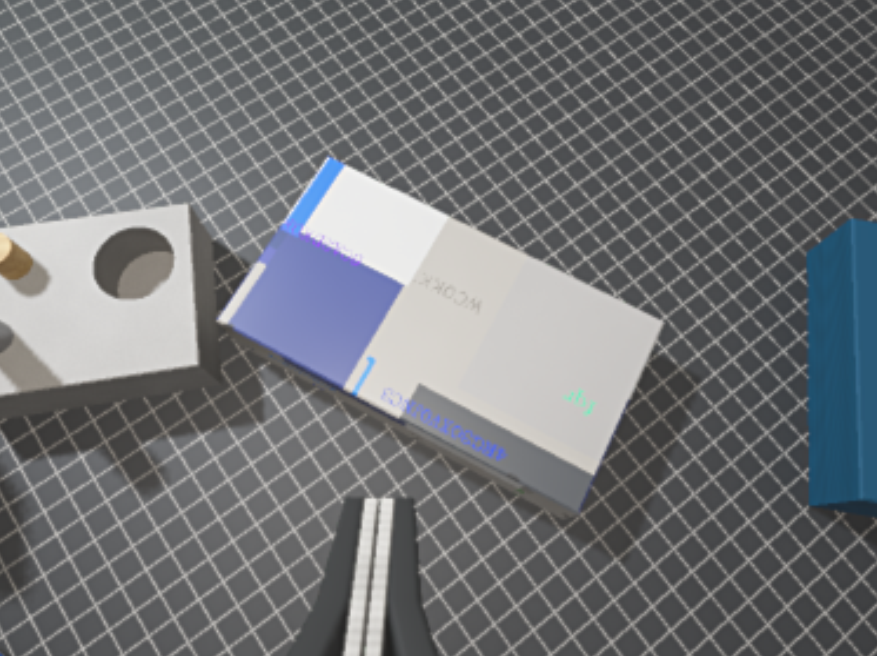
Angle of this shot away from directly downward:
18°
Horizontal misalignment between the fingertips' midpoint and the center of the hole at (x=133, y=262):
13.2 centimeters
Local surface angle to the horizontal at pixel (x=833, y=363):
90°
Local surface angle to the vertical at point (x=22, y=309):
90°
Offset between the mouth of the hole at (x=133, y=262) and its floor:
2.1 centimeters
